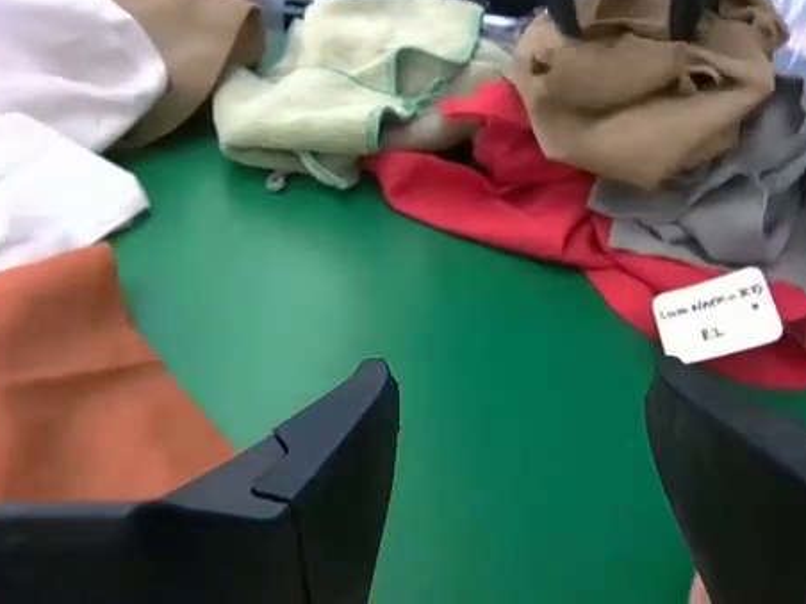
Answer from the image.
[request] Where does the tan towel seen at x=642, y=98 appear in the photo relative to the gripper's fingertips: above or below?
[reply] above
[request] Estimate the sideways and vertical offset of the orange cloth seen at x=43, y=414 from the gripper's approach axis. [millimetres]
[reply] left by 156 millimetres; down by 52 millimetres
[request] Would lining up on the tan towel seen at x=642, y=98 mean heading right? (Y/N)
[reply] Y
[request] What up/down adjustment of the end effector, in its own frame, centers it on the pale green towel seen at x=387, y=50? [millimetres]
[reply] up by 75 millimetres
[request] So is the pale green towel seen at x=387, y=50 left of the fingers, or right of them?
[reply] left
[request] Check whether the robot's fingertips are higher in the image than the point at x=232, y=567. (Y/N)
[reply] Y
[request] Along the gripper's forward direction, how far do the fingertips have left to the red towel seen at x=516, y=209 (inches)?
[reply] ~9.4 inches
